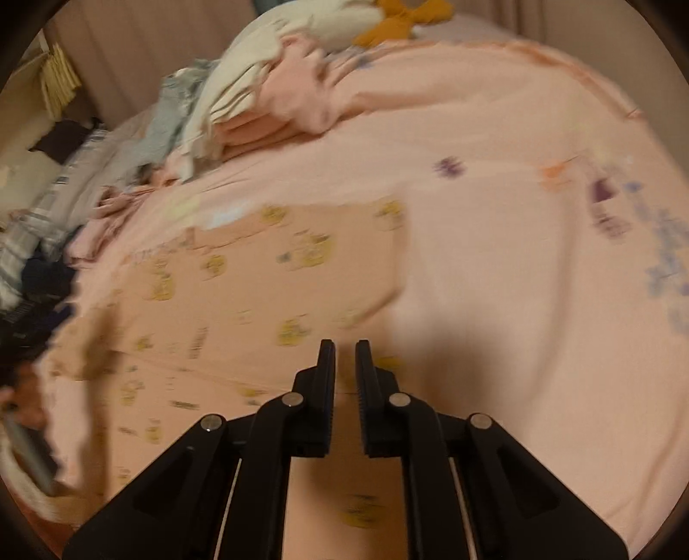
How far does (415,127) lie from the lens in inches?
11.09

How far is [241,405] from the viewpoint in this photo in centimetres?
16.1

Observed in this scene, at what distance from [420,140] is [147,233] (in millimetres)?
419

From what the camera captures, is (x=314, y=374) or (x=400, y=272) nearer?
(x=314, y=374)

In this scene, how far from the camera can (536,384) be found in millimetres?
121

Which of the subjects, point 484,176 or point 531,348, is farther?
point 484,176

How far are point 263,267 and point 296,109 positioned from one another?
0.197 metres

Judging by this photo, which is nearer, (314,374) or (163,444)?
(314,374)

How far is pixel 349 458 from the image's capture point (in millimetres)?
129

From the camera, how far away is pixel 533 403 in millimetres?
116

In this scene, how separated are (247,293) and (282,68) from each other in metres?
0.271

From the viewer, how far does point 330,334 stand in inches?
6.90

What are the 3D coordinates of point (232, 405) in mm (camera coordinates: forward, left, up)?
(162, 81, -88)

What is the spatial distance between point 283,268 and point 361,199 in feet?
0.309

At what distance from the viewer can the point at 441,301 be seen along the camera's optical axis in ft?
0.553

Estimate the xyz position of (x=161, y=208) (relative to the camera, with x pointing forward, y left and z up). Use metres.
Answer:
(0.355, 0.311, 0.124)

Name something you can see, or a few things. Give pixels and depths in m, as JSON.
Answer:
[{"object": "garment", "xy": [259, 280], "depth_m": 0.217}, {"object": "bed", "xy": [495, 259], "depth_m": 0.173}]

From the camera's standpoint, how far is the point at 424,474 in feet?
0.161
